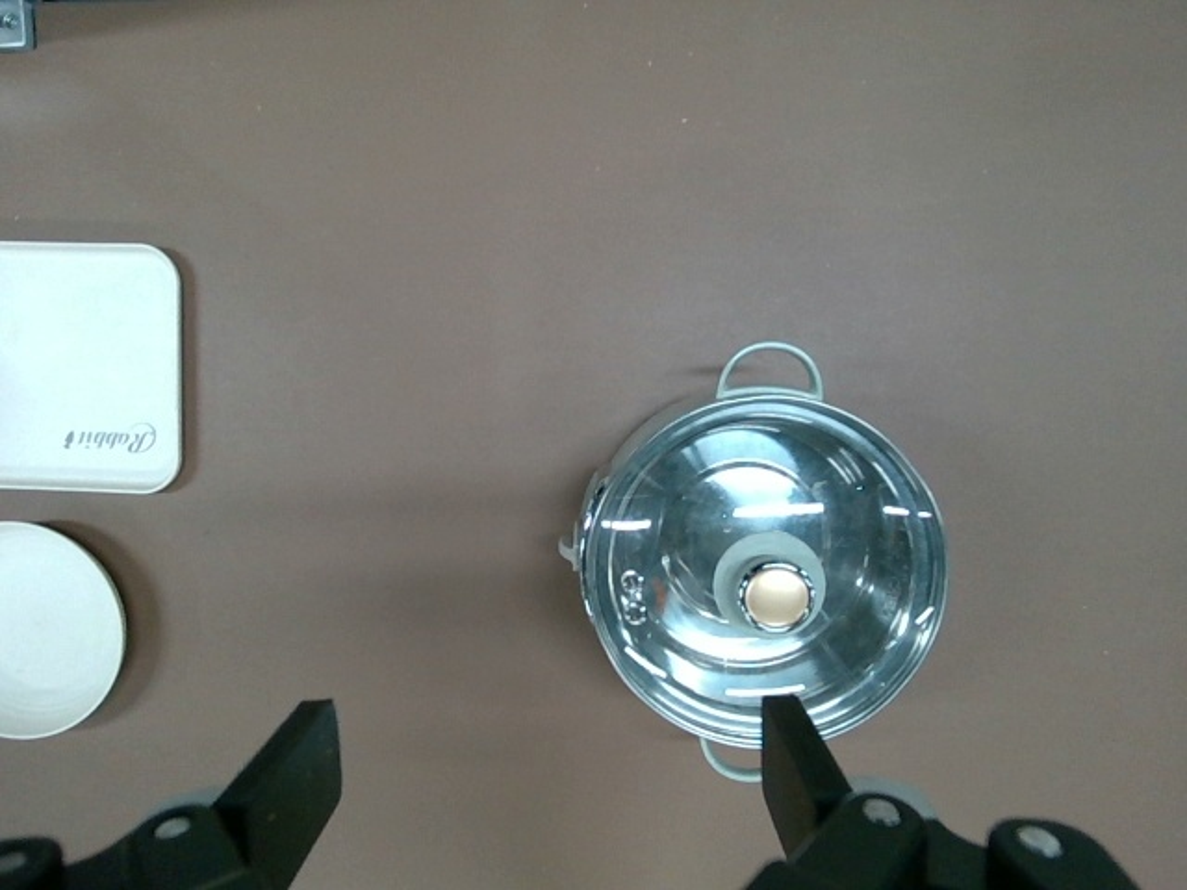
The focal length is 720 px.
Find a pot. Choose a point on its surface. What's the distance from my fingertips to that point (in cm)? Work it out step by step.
Where the fingertips would meet: pixel (550, 709), depth ≈ 16.4 cm
Pot: pixel (765, 570), depth ≈ 43.9 cm
Forward = object depth - fingertip depth = 43.9 - 16.4 = 27.5 cm
Right of the fingertips ≈ 11.3 cm
Down from the fingertips ≈ 1.5 cm
Straight-line distance = sqrt(forward^2 + right^2 + down^2) = sqrt(27.5^2 + 11.3^2 + 1.5^2) = 29.8 cm
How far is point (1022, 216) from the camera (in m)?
0.57
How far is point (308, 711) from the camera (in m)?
0.14
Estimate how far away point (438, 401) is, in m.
0.62
